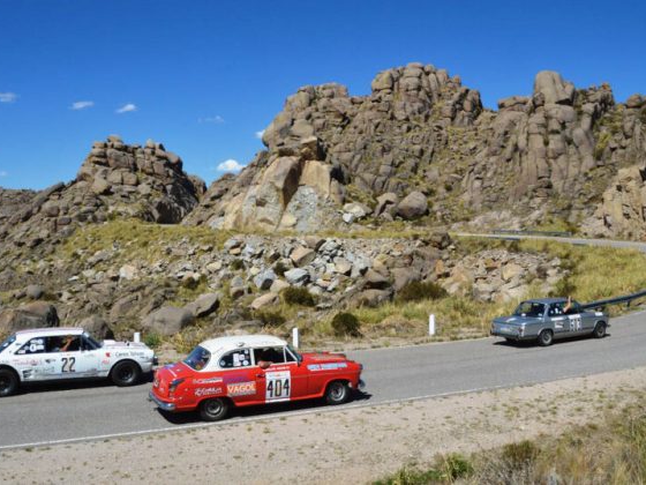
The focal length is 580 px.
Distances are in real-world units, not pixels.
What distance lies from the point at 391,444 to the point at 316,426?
5.85ft

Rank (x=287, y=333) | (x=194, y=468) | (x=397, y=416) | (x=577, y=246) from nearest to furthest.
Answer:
1. (x=194, y=468)
2. (x=397, y=416)
3. (x=287, y=333)
4. (x=577, y=246)

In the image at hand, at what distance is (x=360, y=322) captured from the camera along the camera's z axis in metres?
25.6

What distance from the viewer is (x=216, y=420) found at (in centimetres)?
1230

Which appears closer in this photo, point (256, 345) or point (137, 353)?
point (256, 345)

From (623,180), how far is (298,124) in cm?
3841

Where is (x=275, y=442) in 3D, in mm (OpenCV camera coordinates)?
(-901, 3755, 10853)

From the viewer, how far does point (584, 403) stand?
1290 centimetres

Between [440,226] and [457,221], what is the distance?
326cm

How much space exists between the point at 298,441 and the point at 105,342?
761 cm

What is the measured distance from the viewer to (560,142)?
65641 mm

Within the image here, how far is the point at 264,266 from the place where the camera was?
4445cm

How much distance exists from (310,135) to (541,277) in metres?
38.9

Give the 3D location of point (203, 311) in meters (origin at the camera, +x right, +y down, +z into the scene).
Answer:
(-7.26, 4.17, 34.98)

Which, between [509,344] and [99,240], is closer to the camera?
[509,344]

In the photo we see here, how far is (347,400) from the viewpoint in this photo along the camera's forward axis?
13.7 m

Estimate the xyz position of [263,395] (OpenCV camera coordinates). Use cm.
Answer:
(-130, 335, 1266)

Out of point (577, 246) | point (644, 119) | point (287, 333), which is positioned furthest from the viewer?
point (644, 119)

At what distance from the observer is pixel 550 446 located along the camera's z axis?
33.0 feet

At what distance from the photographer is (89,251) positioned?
55.2 metres

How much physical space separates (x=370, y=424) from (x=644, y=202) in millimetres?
50902

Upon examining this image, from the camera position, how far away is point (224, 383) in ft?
40.4

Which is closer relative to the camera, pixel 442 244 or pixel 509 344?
pixel 509 344
